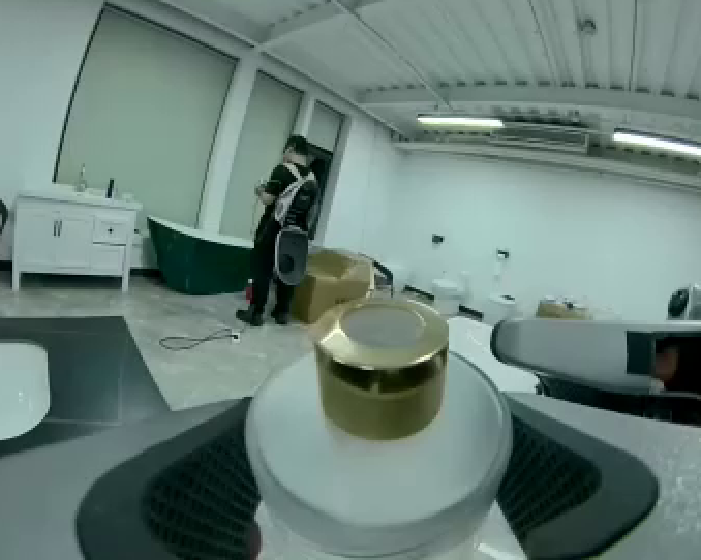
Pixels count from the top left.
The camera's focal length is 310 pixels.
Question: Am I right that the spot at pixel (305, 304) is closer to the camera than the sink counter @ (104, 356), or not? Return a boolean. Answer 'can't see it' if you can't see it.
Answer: False

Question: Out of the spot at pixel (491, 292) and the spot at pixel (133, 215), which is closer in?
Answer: The spot at pixel (133, 215)

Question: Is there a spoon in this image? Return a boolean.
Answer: False

